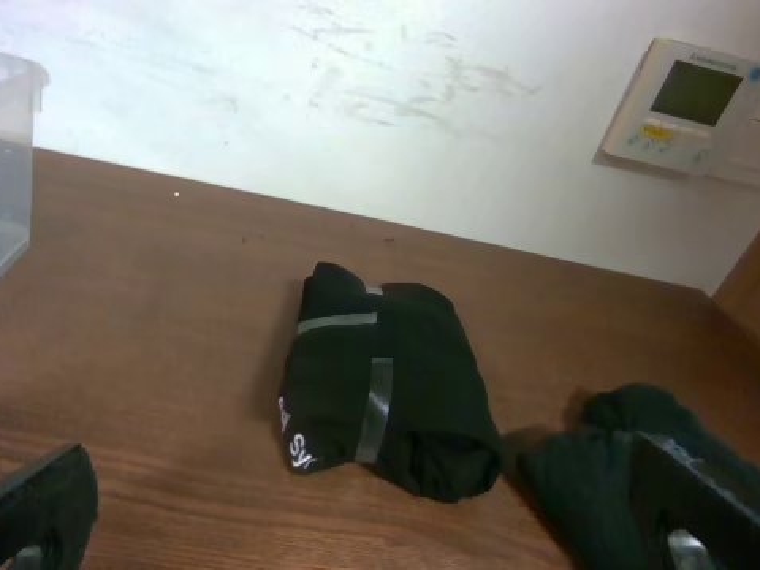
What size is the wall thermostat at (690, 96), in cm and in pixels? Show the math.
True span ≈ 12.7 cm
Edges: (672, 169), (703, 49)
Apparent span = sqrt((703 - 672)^2 + (169 - 49)^2) = 124 px
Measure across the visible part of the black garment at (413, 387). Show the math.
True span ≈ 12.4 cm
Edges: (287, 363), (487, 402)
Apparent span = sqrt((487 - 287)^2 + (402 - 363)^2) = 204 px
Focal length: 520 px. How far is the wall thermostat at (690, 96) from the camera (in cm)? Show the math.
Depth = focal length * true span / apparent span = 520 * 12.7 / 124 = 53.3 cm
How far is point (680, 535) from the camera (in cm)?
7.0
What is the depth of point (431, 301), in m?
0.402
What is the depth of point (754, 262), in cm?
64.6
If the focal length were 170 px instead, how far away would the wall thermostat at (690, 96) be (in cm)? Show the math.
Depth = focal length * true span / apparent span = 170 * 12.7 / 124 = 17.4 cm
